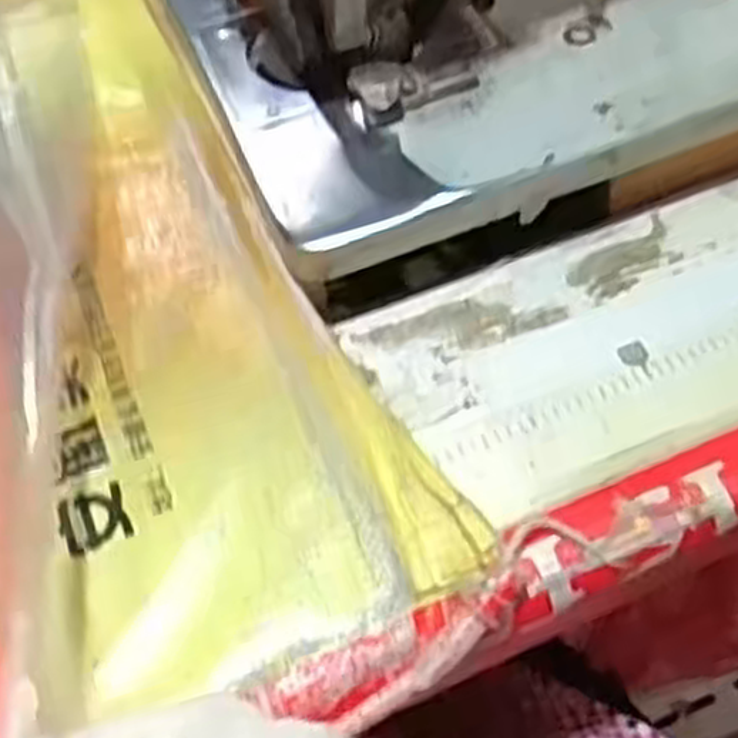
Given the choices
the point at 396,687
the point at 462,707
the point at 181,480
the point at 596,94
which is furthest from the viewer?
the point at 462,707

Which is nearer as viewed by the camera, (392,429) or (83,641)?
(83,641)

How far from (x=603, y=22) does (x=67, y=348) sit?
26.9 cm

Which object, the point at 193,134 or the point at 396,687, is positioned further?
the point at 193,134

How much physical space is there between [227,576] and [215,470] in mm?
40

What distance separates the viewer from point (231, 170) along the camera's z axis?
1.496ft

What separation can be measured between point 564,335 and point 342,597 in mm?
147

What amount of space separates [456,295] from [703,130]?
12.1 centimetres

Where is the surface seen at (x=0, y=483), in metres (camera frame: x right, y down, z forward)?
(-0.128, 0.040, 0.378)

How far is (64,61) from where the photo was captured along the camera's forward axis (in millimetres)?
522

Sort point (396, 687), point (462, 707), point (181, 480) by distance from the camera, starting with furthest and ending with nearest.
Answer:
1. point (462, 707)
2. point (181, 480)
3. point (396, 687)

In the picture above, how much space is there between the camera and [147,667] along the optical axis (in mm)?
341

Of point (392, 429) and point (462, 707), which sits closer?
point (392, 429)

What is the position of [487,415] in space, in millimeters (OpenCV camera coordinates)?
(46, 18, 411)

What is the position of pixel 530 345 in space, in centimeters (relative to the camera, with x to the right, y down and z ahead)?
(6.5, -0.9, 42.9)

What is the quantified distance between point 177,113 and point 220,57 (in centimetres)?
3.3

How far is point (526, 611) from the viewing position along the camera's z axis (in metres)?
0.364

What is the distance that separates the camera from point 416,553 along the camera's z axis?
36.3 centimetres

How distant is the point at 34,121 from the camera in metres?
0.494

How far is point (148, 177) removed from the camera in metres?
0.465

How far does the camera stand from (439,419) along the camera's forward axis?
0.411 meters

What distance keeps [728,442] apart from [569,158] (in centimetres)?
12.5

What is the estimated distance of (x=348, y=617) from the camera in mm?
349
